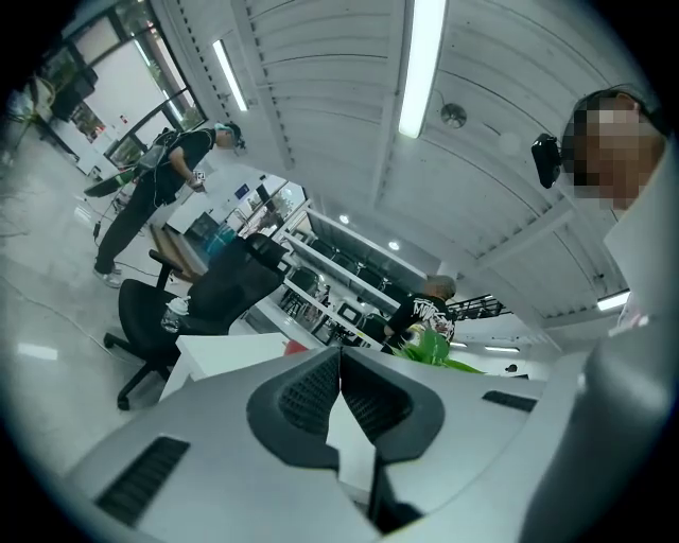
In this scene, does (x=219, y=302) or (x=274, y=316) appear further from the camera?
(x=274, y=316)

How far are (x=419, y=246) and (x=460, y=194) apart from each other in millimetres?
1060

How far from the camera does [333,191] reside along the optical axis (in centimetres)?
298.8

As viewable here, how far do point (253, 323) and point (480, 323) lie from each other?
19.121 ft

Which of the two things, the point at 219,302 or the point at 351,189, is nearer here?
the point at 219,302

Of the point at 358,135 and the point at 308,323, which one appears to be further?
the point at 308,323

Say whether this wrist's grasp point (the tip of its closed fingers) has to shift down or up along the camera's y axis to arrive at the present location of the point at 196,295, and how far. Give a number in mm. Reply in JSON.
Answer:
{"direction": "down", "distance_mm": 119}

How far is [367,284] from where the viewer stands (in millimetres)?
1666

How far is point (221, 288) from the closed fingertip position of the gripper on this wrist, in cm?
108.7

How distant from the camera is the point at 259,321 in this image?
223.3cm

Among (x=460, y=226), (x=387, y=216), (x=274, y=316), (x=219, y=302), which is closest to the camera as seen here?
(x=219, y=302)

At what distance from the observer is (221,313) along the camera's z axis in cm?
80.8

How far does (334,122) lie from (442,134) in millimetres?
1430

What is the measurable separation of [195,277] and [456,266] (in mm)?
4515

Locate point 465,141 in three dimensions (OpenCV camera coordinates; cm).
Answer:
(127.7, -130.3, 112.7)

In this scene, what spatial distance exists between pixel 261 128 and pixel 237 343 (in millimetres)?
3881

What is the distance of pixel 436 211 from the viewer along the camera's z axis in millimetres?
2128

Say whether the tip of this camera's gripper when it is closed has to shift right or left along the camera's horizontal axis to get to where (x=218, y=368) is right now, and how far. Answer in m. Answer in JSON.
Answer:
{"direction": "left", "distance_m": 0.279}

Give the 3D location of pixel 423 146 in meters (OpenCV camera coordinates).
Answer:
(0.968, -1.412, 1.468)

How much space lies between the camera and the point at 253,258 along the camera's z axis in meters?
1.038

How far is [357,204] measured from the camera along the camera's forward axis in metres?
2.847

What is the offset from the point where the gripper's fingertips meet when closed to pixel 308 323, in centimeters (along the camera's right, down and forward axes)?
(-92.9, 155.3, 439.9)

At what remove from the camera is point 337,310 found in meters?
1.720

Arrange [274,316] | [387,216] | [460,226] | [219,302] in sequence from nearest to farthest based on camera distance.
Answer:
[219,302], [274,316], [460,226], [387,216]

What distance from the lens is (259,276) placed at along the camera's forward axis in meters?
0.966

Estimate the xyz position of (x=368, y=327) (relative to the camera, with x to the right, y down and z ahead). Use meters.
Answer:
(0.312, 0.630, 1.668)

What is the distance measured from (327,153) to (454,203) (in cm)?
212.4
